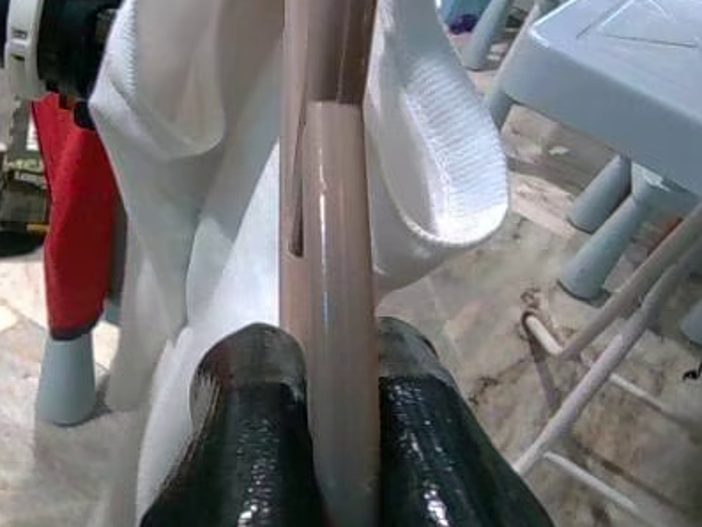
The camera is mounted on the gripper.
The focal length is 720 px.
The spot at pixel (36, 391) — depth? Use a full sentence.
The z-distance from the camera to the spot at pixel (36, 391) is 97.7 centimeters.

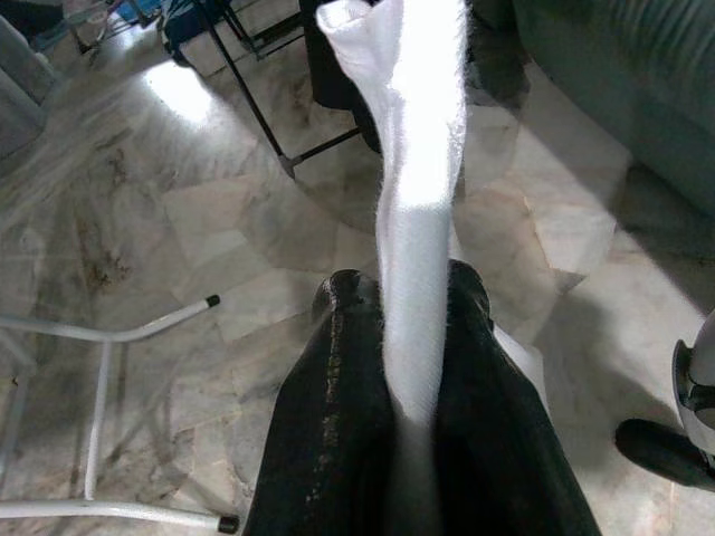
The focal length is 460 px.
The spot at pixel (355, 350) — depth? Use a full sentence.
The z-distance from the camera to the spot at pixel (355, 350) is 6.4 centimeters.

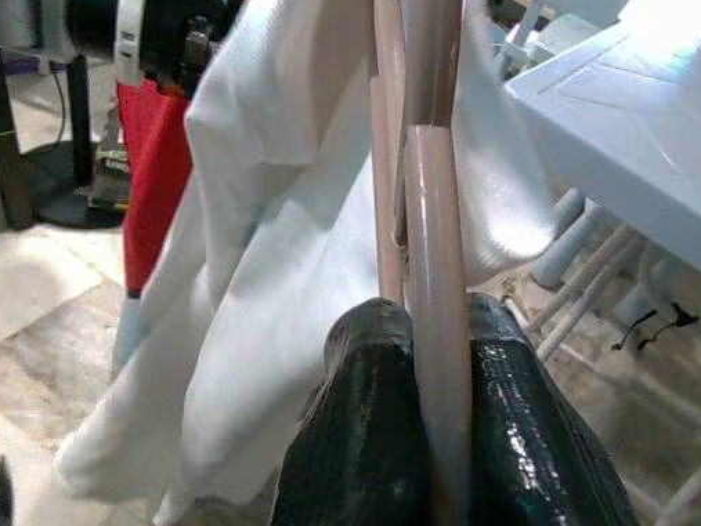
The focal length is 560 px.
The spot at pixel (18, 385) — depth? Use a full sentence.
The z-distance from the camera to the spot at pixel (18, 385) is 93.5 centimeters.

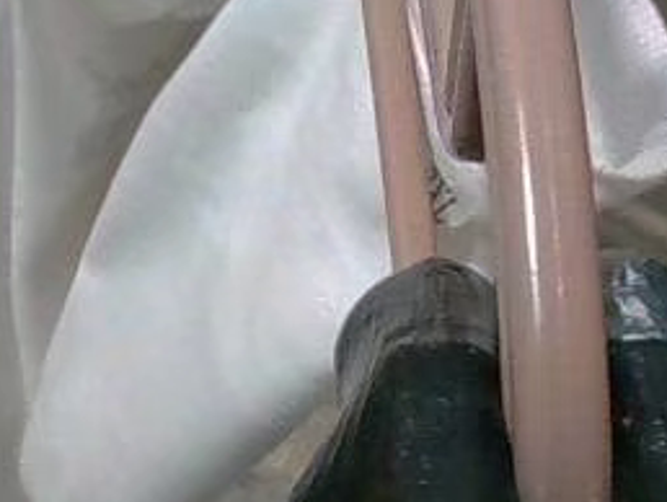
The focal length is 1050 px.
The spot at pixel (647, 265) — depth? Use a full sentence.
The z-distance from the camera to the spot at pixel (647, 265) is 8.1 centimeters.

